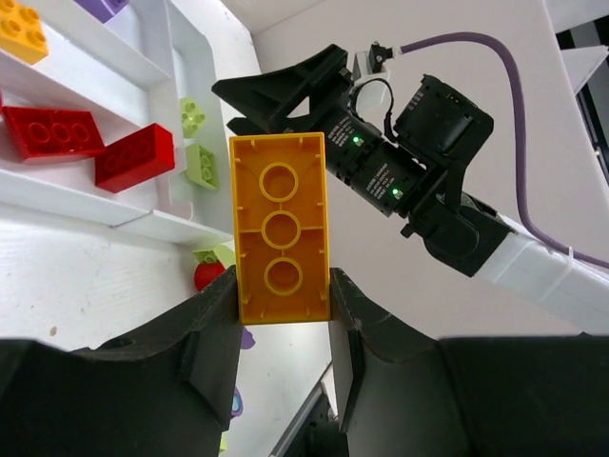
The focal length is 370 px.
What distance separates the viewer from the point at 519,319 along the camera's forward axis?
0.692 meters

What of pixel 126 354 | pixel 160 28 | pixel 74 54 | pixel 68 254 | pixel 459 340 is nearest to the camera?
pixel 459 340

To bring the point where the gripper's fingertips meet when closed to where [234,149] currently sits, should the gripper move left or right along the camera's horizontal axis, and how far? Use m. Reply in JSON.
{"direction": "left", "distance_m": 0.018}

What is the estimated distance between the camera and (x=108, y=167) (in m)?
0.287

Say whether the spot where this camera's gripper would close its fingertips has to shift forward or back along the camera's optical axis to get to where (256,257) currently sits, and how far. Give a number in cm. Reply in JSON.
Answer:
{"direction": "back", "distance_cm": 2.2}

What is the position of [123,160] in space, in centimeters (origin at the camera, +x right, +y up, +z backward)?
(-14.0, 5.6, -28.2)

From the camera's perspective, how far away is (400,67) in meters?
0.740

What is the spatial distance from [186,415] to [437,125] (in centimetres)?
29.4

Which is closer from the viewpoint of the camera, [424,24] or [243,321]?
[243,321]

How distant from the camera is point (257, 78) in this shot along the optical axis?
34.1 centimetres

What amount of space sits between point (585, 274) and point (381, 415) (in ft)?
1.204

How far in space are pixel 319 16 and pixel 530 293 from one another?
0.706m

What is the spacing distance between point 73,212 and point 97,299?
0.064 meters

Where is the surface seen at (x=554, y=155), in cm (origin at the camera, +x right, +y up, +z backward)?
(44.8, 14.1, -66.6)

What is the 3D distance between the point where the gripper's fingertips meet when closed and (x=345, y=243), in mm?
649

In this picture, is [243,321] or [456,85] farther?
[456,85]

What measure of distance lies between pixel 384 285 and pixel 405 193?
46.8 centimetres

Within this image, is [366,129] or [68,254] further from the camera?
[366,129]

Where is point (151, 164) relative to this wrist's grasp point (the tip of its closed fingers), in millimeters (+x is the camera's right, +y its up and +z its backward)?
(-108, 67, -123)

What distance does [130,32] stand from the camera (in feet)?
1.258

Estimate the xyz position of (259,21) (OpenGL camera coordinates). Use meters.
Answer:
(-0.101, 0.456, -0.794)

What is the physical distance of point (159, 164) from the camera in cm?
27.5

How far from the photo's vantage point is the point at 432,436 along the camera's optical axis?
4.2 centimetres

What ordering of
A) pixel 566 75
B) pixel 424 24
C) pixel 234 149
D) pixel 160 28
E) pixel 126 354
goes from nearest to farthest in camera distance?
pixel 126 354, pixel 234 149, pixel 160 28, pixel 566 75, pixel 424 24

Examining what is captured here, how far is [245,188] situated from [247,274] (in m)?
0.029

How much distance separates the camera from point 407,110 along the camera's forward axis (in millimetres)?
313

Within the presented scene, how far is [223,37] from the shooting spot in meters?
0.643
